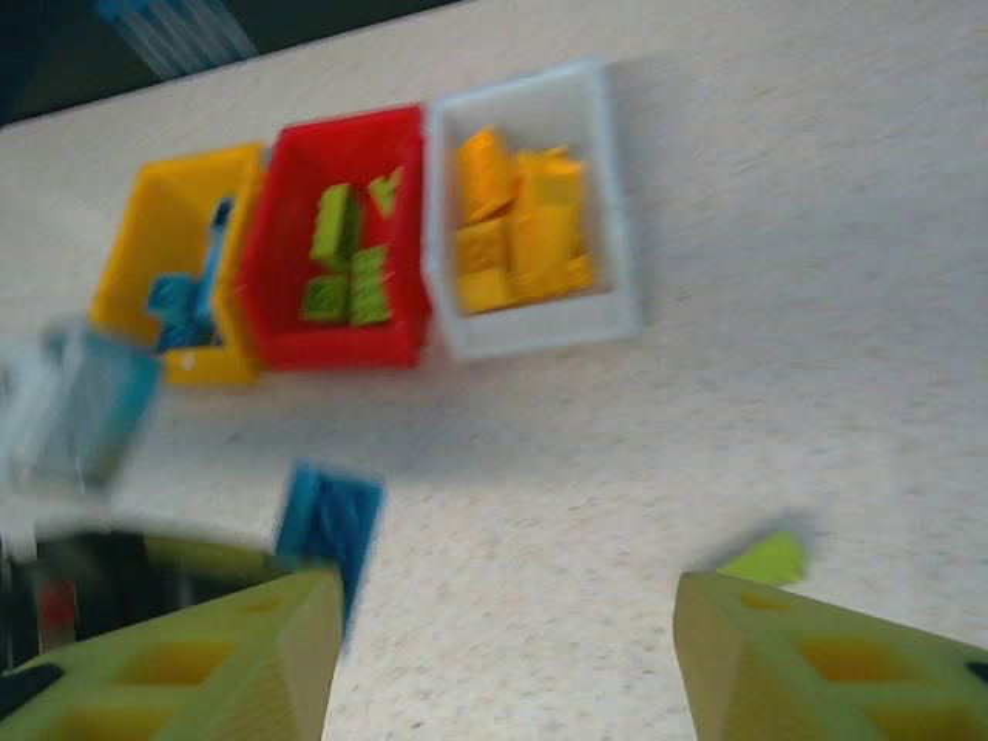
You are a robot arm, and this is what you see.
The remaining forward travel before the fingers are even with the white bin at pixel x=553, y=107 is 386 mm.
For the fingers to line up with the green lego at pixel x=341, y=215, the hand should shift 123 mm left.
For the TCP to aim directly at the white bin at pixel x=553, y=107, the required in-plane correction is 36 mm right and 55 mm up.
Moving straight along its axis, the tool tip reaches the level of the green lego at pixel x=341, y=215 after 406 mm.
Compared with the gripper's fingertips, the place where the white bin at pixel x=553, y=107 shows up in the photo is higher.
